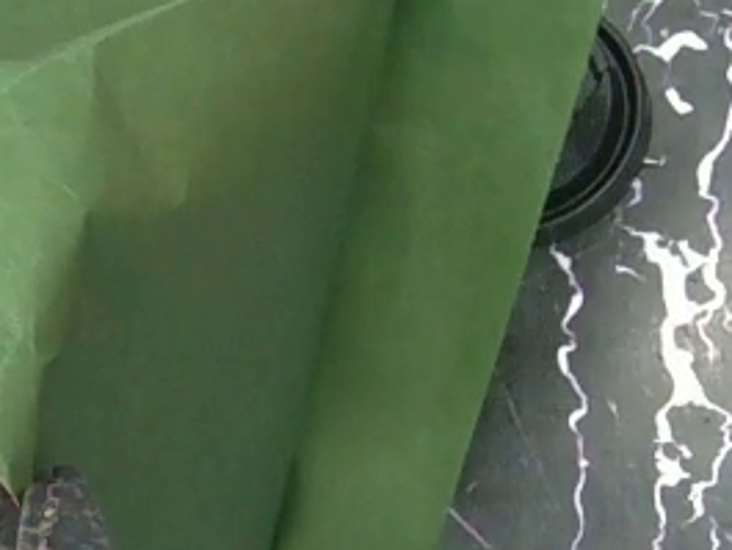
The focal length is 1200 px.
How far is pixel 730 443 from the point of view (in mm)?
451

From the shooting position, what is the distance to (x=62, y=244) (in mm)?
150

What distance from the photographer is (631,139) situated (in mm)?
448

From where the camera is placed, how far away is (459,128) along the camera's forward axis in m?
0.27

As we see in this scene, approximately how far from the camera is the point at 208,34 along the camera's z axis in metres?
0.18

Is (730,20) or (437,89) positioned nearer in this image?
(437,89)

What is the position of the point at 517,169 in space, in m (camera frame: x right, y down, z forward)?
(0.031, -0.022, 0.276)

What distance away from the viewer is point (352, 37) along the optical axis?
237 millimetres

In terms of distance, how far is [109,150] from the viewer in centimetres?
16.2

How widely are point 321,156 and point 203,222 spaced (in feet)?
0.17

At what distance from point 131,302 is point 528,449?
12.44 inches

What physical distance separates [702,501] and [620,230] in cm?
10.0

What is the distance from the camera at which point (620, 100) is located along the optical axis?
444mm

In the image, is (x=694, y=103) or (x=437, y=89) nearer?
(x=437, y=89)

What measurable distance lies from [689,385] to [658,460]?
2.8 cm

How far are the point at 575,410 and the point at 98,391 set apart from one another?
32.2 centimetres

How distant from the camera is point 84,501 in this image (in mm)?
125

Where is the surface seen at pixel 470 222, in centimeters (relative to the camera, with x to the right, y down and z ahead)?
(2.2, -1.1, 28.1)

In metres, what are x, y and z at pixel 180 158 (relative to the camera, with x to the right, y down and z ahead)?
(-0.028, -0.017, 0.180)

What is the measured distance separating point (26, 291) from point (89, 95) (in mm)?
31
